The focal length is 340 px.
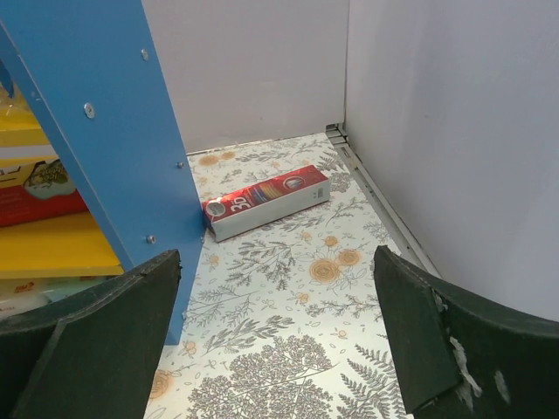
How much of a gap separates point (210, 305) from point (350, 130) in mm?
477

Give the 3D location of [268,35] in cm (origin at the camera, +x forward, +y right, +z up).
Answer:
(61.8, -2.0, 32.3)

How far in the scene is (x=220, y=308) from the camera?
1.398 feet

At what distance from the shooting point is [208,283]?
457 millimetres

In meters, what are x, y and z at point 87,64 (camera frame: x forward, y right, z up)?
(0.237, -0.134, 0.104)

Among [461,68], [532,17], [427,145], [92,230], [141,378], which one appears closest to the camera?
[141,378]

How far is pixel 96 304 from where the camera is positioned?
0.087 m

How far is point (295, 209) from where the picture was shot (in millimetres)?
541

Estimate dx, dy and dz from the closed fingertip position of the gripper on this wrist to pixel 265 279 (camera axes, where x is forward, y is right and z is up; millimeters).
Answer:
(306, -18, -69)

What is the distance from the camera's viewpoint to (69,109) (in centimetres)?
22.1

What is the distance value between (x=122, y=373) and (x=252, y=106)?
2.165 feet

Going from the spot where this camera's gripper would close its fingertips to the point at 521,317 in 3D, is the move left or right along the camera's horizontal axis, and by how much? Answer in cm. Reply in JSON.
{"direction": "right", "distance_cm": 5.7}

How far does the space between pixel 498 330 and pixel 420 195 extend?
46.0 centimetres

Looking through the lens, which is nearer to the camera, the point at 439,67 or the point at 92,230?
the point at 92,230

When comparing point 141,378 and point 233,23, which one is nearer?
point 141,378

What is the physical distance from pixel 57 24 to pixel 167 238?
21.9 cm

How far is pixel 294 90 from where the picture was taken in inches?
27.39

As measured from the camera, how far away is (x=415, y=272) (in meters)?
0.113

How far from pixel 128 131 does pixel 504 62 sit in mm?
341

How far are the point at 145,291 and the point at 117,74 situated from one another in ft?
0.747

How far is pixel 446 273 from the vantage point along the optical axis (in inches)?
18.11

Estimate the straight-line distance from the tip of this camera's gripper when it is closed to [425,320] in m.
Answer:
0.069

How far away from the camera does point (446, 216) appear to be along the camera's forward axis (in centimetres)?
43.9

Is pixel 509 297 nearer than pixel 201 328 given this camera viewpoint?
Yes

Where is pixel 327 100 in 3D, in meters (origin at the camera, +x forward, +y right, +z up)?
(0.726, 0.102, 0.238)

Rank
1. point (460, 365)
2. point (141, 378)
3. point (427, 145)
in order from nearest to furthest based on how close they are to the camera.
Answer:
1. point (460, 365)
2. point (141, 378)
3. point (427, 145)

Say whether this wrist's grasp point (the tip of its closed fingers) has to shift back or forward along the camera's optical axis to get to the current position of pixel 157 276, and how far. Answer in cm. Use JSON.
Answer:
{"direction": "back", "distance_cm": 2.7}
